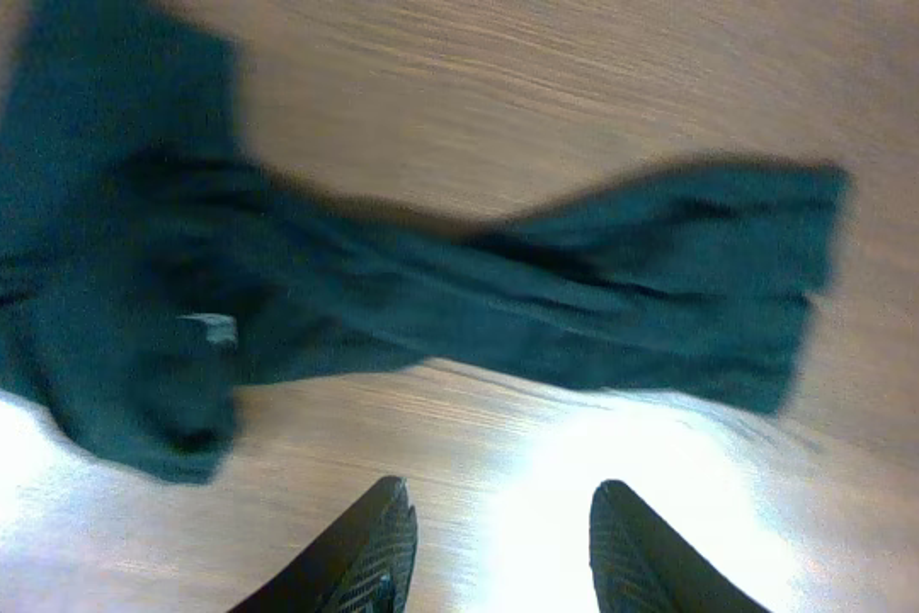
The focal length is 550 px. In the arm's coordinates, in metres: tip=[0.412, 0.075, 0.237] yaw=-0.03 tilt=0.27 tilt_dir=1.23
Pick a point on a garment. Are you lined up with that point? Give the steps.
Garment: at (140, 246)
Spot straight below the gripper: (468, 297)
Offset right in the image ≈ -0.179 m
Offset up in the image ≈ 0.031 m
Image right, in the arm's axes = (cos(yaw), sin(yaw)) = (cos(-0.03), sin(-0.03)) = (1.000, -0.030)
Image up, in the arm's axes = (-sin(yaw), cos(yaw)) = (0.030, 1.000)
Move = offset right * image right + offset up * image up = -0.179 * (1.000, -0.030) + 0.031 * (0.030, 1.000) = (-0.178, 0.036) m
Target = tip + move = (0.412, 0.075) + (-0.178, 0.036) = (0.234, 0.111) m
Length of the move = sqrt((-0.178)^2 + 0.036^2) = 0.182 m
Lined up (within 0.02 m)? 0.182 >= 0.02, so no
